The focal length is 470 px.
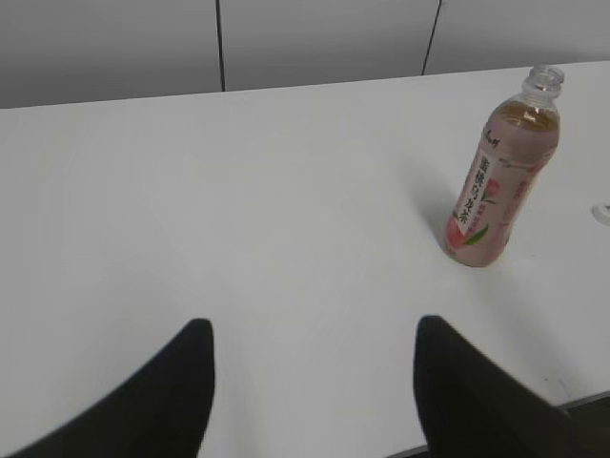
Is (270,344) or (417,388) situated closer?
(417,388)

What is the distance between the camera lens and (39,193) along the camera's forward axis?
533 millimetres

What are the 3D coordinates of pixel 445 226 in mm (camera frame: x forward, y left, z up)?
(506, -151, -14)

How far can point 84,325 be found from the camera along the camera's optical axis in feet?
1.357

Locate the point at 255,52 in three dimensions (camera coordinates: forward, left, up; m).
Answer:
(0.787, 0.082, 0.268)

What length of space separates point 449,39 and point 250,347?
70.7 centimetres

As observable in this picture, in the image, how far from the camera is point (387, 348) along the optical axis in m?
0.417

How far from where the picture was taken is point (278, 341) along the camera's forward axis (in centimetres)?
41.5

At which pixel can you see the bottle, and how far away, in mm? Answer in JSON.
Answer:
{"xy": [500, 177], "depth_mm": 428}

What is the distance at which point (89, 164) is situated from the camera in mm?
575

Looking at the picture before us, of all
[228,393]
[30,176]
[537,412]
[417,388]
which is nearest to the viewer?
[537,412]

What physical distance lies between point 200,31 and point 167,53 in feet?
0.210

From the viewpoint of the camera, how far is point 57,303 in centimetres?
42.8

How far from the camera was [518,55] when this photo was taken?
0.930 metres

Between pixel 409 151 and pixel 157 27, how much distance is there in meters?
0.423

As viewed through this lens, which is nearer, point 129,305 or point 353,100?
point 129,305

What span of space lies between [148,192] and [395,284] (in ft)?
0.981

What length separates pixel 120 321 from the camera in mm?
419
